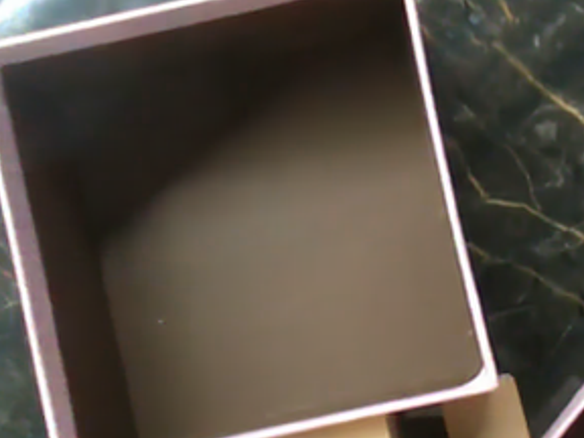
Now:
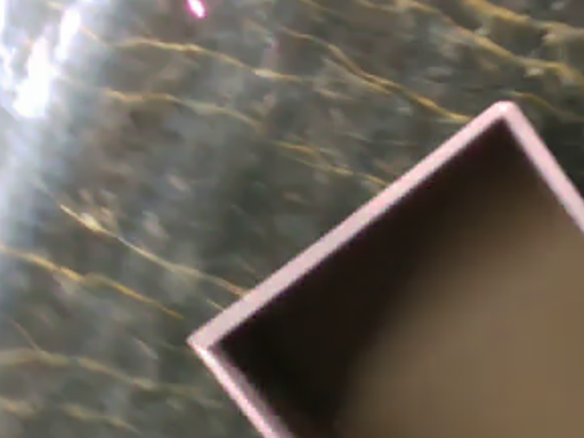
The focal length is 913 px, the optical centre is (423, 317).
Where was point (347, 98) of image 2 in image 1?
out of view
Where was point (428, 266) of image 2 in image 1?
[262, 95]
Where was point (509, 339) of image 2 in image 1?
[320, 200]
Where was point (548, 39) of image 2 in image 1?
out of view
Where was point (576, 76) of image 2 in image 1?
out of view
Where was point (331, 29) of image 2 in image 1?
out of view
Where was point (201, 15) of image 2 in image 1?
out of view
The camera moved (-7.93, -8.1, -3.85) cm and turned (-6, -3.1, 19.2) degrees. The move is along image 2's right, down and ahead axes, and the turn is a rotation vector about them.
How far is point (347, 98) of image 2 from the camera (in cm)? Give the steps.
Same point in image 1: out of view, so can't triangulate
Depth ≈ 39.4 cm
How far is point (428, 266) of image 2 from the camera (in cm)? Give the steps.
Same point in image 1: (262, 95)
Lens distortion: small
With the camera's turn undone = (262, 95) rotated by (6, 3.1, -19.2) degrees = (227, 55)
Shift in y = 55 - 266 = -211 px
Pixels from centre = 55 - 317 = -262 px
Depth = (focal length × move down - pixels from centre × move ahead) / shift = (913 × (-8.1) - (-262) × (-3.85)) / (-211) = (-7395.3 - 1008.7) / (-211) = -8404 / (-211) = 39.8 cm
